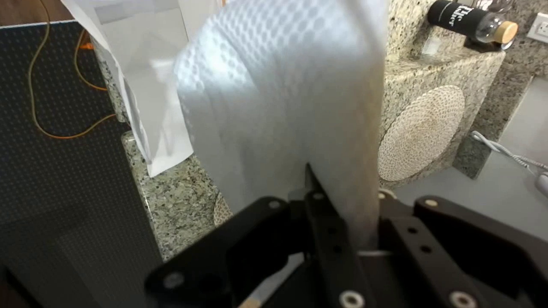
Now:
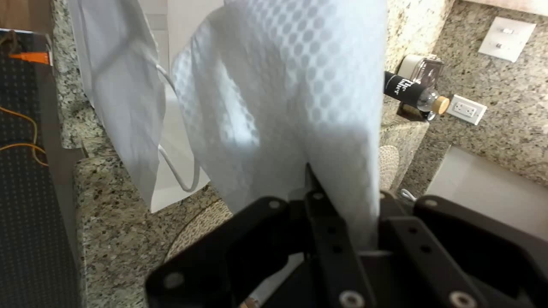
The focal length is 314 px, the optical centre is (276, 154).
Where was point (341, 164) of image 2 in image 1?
moved
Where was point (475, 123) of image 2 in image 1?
out of view
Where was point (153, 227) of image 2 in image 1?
[198, 182]
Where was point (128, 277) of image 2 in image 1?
[186, 221]
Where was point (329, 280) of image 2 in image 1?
on the gripper
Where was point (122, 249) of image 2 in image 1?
[176, 200]
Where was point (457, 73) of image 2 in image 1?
out of view
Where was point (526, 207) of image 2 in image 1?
out of view
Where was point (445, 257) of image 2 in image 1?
on the gripper
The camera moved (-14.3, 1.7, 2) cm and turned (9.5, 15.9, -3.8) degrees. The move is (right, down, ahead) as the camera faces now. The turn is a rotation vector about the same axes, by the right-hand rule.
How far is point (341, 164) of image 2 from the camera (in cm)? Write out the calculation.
Match in image 1: it moved, so can't triangulate
Depth by eye ≈ 12.2 cm
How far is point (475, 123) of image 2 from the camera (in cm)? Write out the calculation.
Match in image 1: out of view, so can't triangulate
Depth by eye ≈ 110.4 cm
